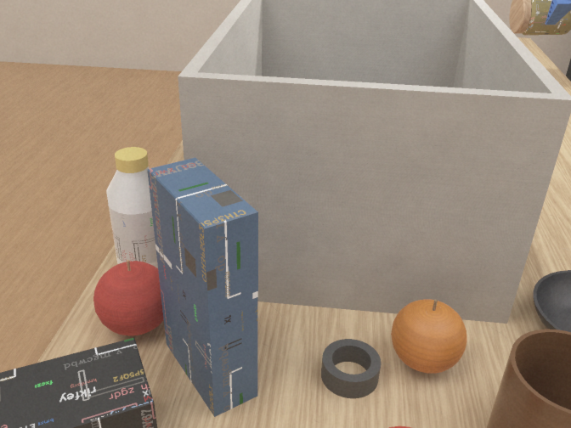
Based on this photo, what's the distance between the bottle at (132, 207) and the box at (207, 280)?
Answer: 0.203 m
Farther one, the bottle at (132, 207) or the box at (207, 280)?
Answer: the bottle
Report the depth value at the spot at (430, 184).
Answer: 0.478 m
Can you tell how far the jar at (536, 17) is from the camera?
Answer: 1.029 m
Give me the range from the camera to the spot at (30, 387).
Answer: 0.375 m
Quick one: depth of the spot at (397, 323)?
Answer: 0.480 m
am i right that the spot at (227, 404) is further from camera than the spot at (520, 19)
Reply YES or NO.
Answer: NO
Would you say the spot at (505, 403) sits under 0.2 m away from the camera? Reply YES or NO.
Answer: NO
